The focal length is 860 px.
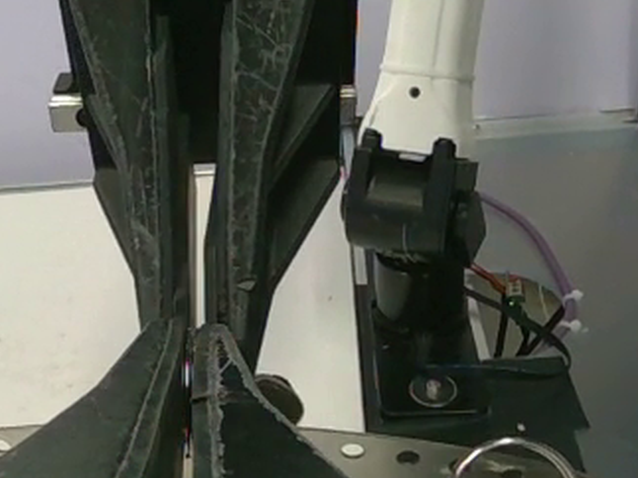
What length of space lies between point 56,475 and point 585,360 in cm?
56.7

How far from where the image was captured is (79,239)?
76.6cm

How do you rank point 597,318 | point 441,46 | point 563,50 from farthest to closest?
point 563,50 → point 597,318 → point 441,46

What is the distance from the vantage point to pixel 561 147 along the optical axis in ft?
2.758

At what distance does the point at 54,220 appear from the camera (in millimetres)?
794

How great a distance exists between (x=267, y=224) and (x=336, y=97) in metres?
0.044

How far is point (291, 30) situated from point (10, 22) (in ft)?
2.419

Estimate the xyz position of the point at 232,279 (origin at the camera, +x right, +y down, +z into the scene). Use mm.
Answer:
(-17, 8, 160)

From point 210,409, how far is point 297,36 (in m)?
0.088

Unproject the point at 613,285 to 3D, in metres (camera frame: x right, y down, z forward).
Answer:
(0.217, 0.035, 0.669)

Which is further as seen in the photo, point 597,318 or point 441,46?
point 597,318

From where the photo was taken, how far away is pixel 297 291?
68.6 centimetres

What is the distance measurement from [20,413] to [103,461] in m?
0.554

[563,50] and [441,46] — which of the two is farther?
[563,50]

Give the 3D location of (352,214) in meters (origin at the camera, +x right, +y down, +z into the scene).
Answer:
(0.019, -0.015, 0.544)

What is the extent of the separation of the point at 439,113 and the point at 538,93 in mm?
376

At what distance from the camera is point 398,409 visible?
0.567 m

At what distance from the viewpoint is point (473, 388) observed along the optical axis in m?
0.582

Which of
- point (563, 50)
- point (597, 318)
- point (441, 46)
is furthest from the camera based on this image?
point (563, 50)

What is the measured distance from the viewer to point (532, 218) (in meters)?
0.746

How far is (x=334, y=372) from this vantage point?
61.1cm

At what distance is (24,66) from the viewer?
844 mm
